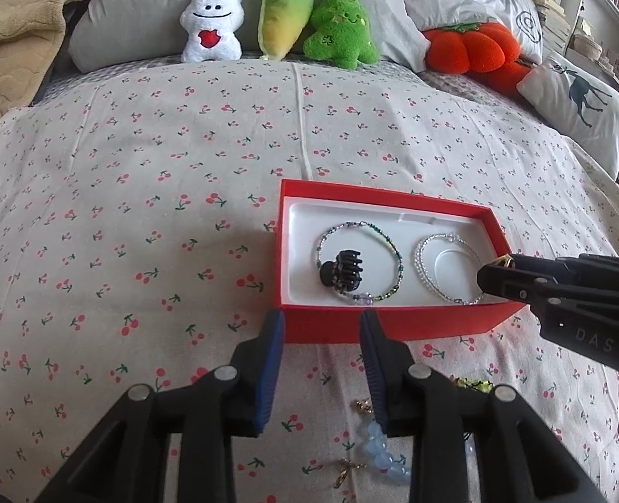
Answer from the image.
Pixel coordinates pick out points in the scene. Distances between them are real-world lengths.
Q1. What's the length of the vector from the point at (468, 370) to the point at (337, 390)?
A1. ~10 centimetres

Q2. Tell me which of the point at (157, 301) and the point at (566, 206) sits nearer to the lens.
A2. The point at (157, 301)

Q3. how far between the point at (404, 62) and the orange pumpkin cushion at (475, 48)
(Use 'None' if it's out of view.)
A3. ~21 centimetres

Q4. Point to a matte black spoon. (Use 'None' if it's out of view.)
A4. None

